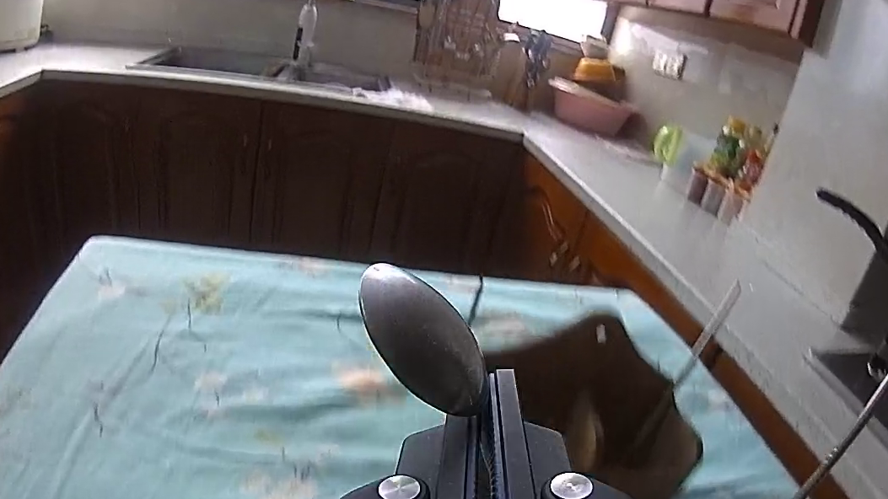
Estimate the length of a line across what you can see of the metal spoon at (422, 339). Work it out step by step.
Real span ≈ 1.8 cm
Edge pixels: (388, 367), (458, 312)
Span in the image = √((458 − 388)² + (367 − 312)²) = 89 px
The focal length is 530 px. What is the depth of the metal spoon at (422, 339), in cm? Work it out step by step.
Depth = focal length × real span ÷ span in the image = 530 × 1.8 ÷ 89 = 10.7 cm
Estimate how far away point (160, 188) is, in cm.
135.9
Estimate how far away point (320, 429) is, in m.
0.432
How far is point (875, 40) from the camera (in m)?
0.761
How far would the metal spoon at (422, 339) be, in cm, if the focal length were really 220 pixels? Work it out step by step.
Depth = focal length × real span ÷ span in the image = 220 × 1.8 ÷ 89 = 4.4 cm
